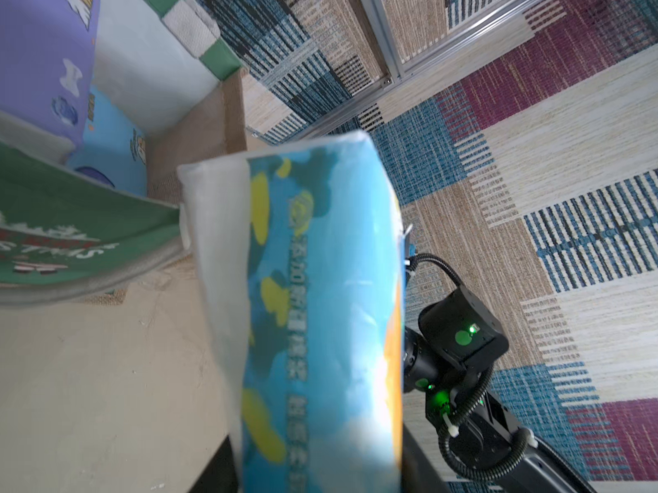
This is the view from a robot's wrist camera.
How far do you reckon pixel (519, 451) is from the light blue pack near (111, 140)? No need to be exact.
Answer:
~20 inches.
How far do you reckon pixel (160, 249) is from pixel (453, 310)? No need to be exact.
Answer:
~11 inches.
How far do you reckon pixel (378, 398) is from pixel (616, 207)? No need to be exact.
Answer:
~28 inches.
How far do you reckon pixel (212, 66) is from pixel (460, 147)? No need to be exact.
Answer:
~22 inches.
Is the camera more than 4.6 inches away from the light blue pack near (111, 140)?
Answer:
Yep.
